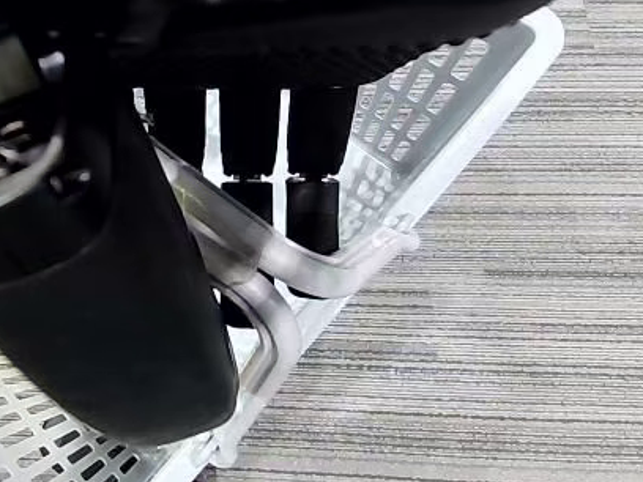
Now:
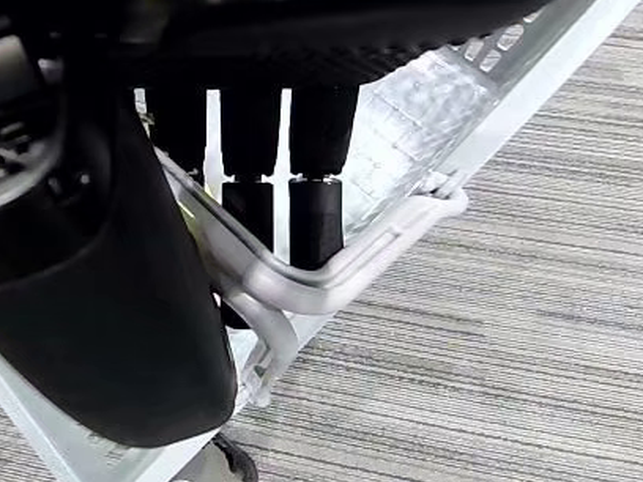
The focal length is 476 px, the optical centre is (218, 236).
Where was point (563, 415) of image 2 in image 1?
[523, 380]
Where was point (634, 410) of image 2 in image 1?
[598, 364]
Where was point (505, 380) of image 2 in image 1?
[458, 352]
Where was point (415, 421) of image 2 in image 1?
[368, 411]
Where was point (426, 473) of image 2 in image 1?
[385, 466]
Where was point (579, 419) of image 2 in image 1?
[541, 383]
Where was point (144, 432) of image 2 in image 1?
on the gripper
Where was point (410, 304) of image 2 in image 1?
hidden
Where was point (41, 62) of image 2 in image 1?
on the gripper
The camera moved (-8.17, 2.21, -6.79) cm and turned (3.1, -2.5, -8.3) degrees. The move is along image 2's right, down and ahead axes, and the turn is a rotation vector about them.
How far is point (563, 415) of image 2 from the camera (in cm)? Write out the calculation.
Match in image 1: (523, 380)
Lens distortion: small
With the camera's turn undone = (523, 380) rotated by (-3.1, 2.5, 8.3) degrees = (533, 460)
Shift in y = 460 - 415 = 45 px
Pixels from centre = 460 - 236 = 224 px
Depth = (focal length * move down - pixels from centre * move ahead) / shift = (476 * 2.21 - 224 * (-6.79)) / 45 = (1051.96 - (-1520.96)) / 45 = 2572.92 / 45 = 57.2 cm
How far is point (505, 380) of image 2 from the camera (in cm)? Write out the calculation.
Match in image 1: (458, 352)
Lens distortion: small
With the camera's turn undone = (458, 352) rotated by (-3.1, 2.5, 8.3) degrees = (467, 419)
Shift in y = 419 - 380 = 39 px
Pixels from centre = 419 - 236 = 183 px
Depth = (focal length * move down - pixels from centre * move ahead) / shift = (476 * 2.21 - 183 * (-6.79)) / 39 = (1051.96 - (-1242.57)) / 39 = 2294.53 / 39 = 58.8 cm
